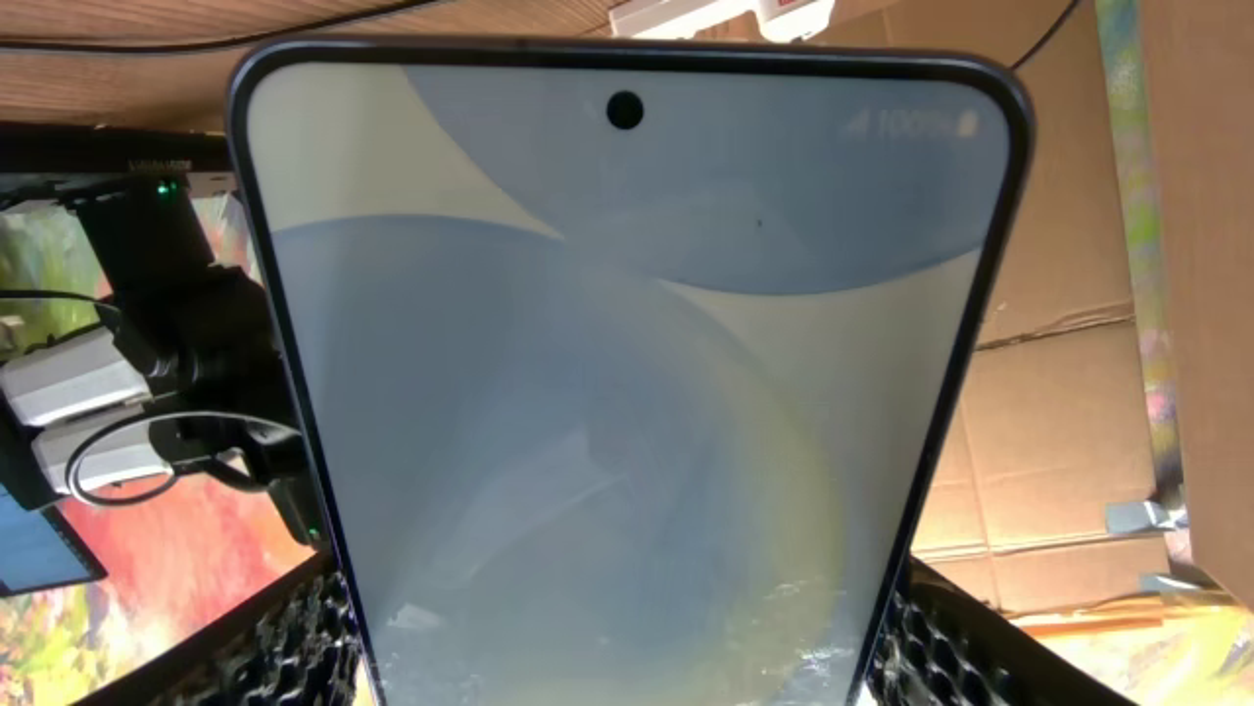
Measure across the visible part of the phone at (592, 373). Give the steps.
Physical size ≈ 7.2 cm
Edges: (289, 370), (959, 378)
Size in the image = √((959 - 289)² + (378 - 370)²) = 670 px
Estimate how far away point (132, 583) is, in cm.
126.3
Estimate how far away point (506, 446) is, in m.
0.073
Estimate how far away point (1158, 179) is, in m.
0.712
